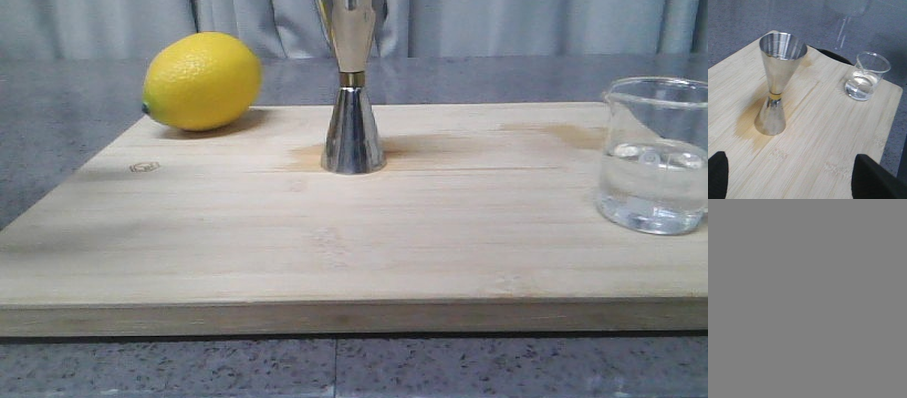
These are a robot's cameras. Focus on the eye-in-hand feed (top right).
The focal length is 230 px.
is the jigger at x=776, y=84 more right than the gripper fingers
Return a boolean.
False
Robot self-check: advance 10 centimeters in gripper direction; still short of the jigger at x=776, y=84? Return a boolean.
True
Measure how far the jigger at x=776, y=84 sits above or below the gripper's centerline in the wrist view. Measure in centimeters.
Shift 0.6 centimeters up to line up.
